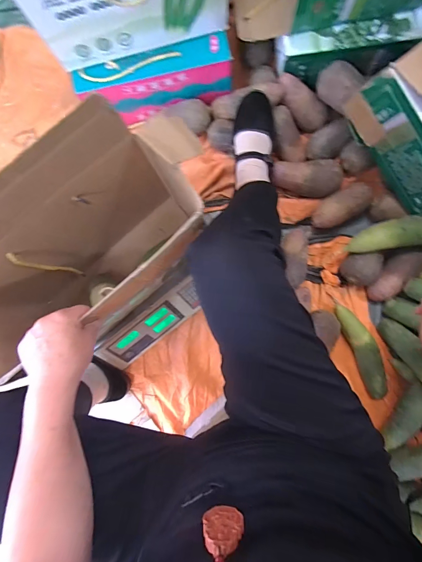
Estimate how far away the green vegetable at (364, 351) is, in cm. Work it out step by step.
Opposite edges: (339, 303), (379, 400)
Actual size ≈ 23.2 cm
Apparent size = √((379 − 339)² + (400 − 303)²) = 105 px
Focal length ≈ 300 px
Depth = focal length × actual size ÷ apparent size = 300 × 23.2 ÷ 105 = 66.3 cm
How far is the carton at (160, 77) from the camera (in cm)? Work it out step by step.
Opposite edges: (78, 94), (230, 54)
Actual size ≈ 35.8 cm
Apparent size = √((230 − 78)² + (94 − 54)²) = 157 px
Depth = focal length × actual size ÷ apparent size = 300 × 35.8 ÷ 157 = 68.4 cm
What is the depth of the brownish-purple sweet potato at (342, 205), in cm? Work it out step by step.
Opposite edges: (312, 223), (372, 190)
Actual size ≈ 15.1 cm
Apparent size = √((372 − 312)² + (223 − 190)²) = 68 px
Depth = focal length × actual size ÷ apparent size = 300 × 15.1 ÷ 68 = 66.6 cm
